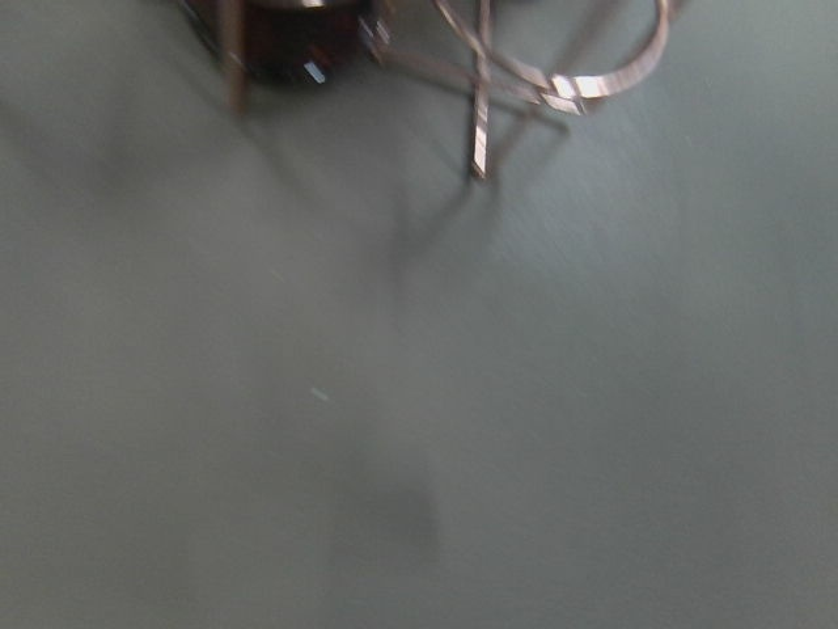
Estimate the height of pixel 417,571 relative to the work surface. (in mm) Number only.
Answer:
0
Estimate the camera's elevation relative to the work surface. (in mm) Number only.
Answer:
194
